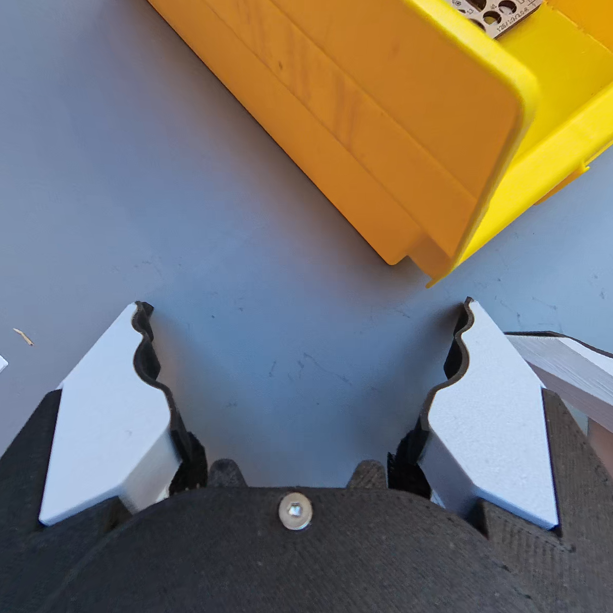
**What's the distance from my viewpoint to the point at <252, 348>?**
~137 mm

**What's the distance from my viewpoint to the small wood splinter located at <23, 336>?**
~138 mm

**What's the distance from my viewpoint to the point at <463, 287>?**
~143 mm

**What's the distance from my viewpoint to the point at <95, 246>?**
~149 mm

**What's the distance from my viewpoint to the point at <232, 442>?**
~128 mm

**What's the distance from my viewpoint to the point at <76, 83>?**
~172 mm

